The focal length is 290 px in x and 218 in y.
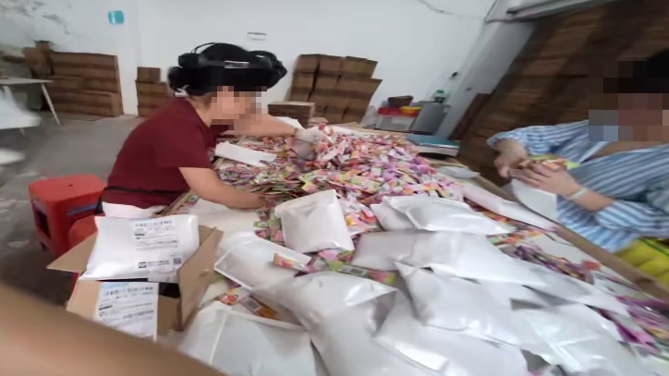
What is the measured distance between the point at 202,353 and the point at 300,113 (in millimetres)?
2067

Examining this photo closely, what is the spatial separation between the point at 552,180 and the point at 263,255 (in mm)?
915

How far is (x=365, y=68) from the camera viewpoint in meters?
4.61

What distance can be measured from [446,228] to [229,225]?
0.49 metres

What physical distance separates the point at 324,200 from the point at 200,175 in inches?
13.27

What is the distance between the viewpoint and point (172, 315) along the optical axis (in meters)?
0.35

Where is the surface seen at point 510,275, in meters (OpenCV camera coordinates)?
(0.308, 0.224, 0.687)

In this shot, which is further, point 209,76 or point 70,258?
point 209,76

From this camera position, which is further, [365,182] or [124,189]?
[365,182]

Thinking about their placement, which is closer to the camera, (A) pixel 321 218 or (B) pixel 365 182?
(A) pixel 321 218

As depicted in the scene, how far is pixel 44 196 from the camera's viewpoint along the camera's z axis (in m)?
0.90

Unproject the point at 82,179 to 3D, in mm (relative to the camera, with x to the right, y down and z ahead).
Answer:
(-1078, -61, 984)

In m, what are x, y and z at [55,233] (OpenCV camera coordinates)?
(-1.175, 0.261, 0.914)

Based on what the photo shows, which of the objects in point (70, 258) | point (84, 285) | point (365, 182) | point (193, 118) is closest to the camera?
point (84, 285)

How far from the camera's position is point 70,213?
0.90m

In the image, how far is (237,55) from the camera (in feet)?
2.35

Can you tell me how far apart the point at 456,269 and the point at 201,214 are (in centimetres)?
61.2

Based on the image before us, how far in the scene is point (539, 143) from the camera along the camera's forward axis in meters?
1.42

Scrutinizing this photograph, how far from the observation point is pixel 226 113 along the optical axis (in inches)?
31.32

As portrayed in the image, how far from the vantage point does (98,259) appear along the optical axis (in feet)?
1.13

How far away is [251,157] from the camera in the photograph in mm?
1344

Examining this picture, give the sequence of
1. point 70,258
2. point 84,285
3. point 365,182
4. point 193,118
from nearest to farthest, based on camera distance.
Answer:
1. point 84,285
2. point 70,258
3. point 193,118
4. point 365,182

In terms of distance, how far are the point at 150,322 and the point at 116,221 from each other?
0.823ft
